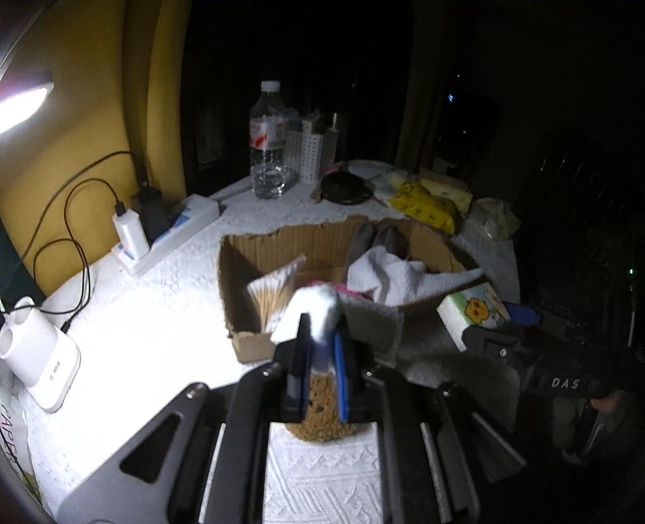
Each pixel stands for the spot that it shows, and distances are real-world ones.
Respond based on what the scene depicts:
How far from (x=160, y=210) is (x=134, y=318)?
0.492ft

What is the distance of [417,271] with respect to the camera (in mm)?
233

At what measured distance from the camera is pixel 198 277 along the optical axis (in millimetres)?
291

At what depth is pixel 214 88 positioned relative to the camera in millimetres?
403

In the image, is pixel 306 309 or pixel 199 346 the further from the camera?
pixel 199 346

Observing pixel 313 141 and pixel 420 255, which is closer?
pixel 420 255

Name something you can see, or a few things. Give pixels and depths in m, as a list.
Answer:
- cotton swab pack [274, 294]: 0.234 m
- power strip [169, 238]: 0.308 m

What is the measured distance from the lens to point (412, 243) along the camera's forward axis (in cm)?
34.2

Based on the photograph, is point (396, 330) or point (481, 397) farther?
point (481, 397)

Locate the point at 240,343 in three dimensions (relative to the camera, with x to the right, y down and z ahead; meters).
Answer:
(-0.062, 0.064, 0.176)

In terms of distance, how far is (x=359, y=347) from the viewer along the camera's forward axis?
93 millimetres

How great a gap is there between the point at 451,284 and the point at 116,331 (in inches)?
14.89

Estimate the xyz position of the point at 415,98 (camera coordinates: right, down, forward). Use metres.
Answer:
(0.329, -0.562, 0.679)

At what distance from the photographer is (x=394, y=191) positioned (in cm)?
50.3

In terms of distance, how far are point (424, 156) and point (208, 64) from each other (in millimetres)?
888

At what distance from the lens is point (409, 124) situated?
2.462 ft

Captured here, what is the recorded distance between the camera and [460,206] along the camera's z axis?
468 mm

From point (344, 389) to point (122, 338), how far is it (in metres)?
0.27
